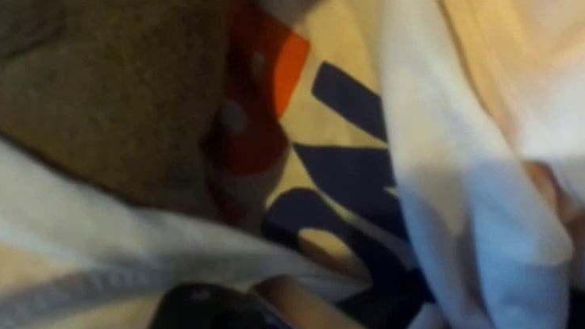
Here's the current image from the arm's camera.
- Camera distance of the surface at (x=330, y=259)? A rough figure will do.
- 14 cm
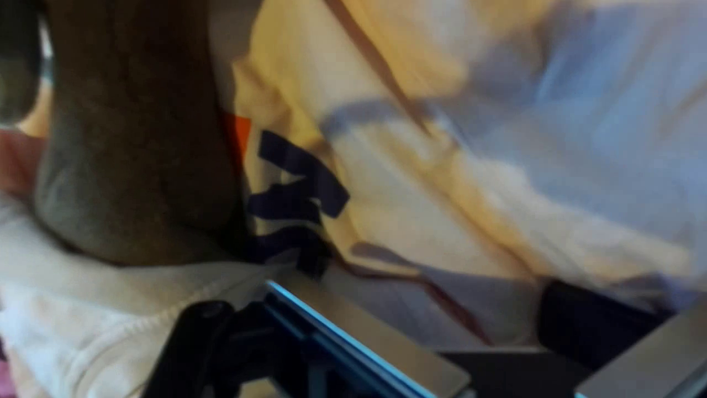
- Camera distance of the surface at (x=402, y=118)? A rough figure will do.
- 12 cm
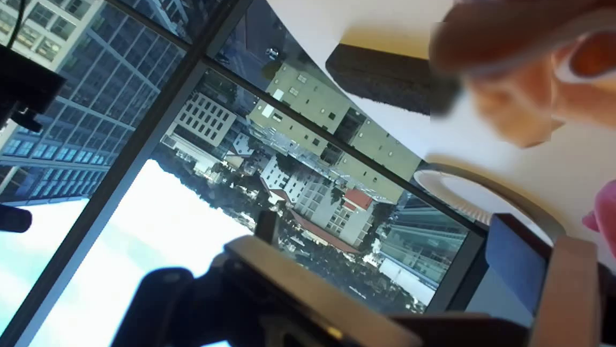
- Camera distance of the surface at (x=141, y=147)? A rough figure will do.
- 152 cm
